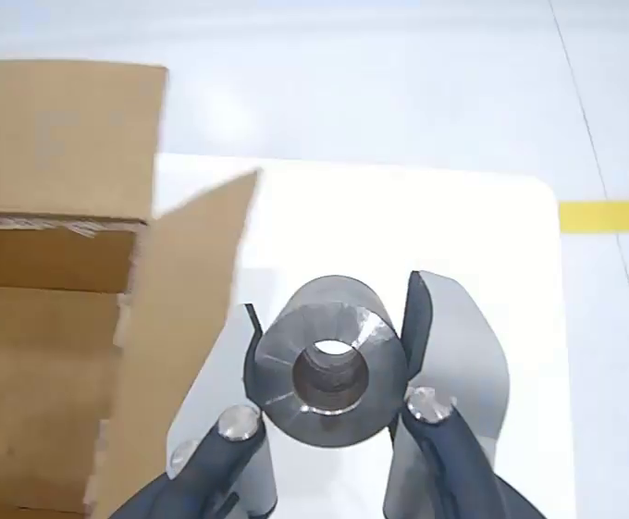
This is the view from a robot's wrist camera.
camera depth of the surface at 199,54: 145 cm
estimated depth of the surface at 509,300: 45 cm
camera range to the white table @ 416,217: 49 cm
